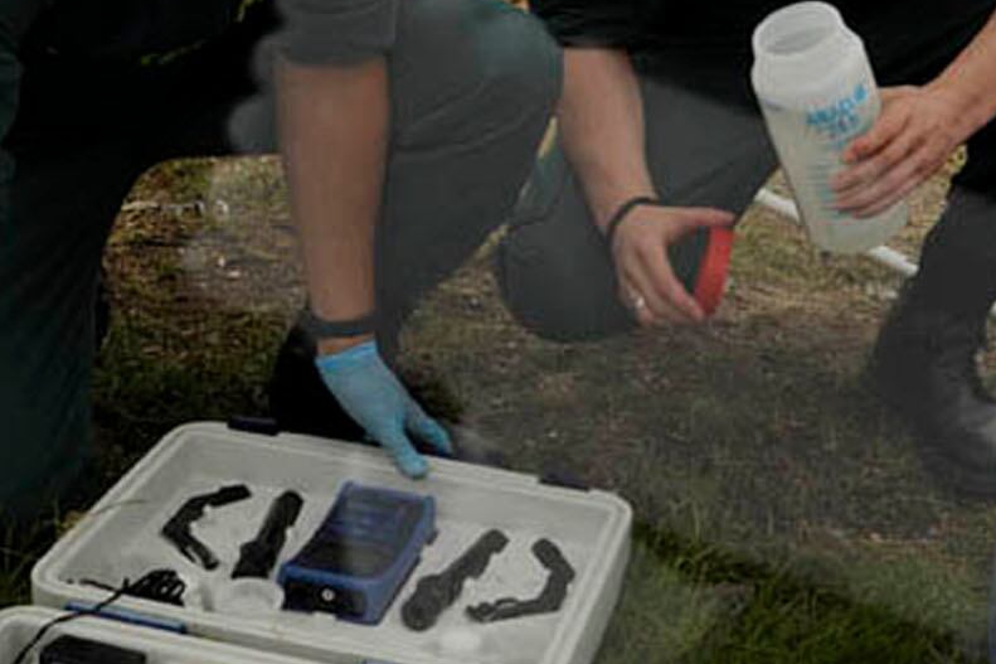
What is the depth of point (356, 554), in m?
2.330
